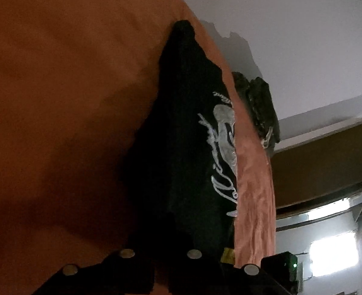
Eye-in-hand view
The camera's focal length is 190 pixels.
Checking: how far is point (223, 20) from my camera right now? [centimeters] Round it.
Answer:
92cm
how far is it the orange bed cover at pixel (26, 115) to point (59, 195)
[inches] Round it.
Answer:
3in
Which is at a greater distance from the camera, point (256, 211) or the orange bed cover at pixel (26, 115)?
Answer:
Point (256, 211)
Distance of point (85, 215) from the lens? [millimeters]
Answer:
127mm
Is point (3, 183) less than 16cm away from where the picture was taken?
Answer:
Yes
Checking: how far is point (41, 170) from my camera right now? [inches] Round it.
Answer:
4in
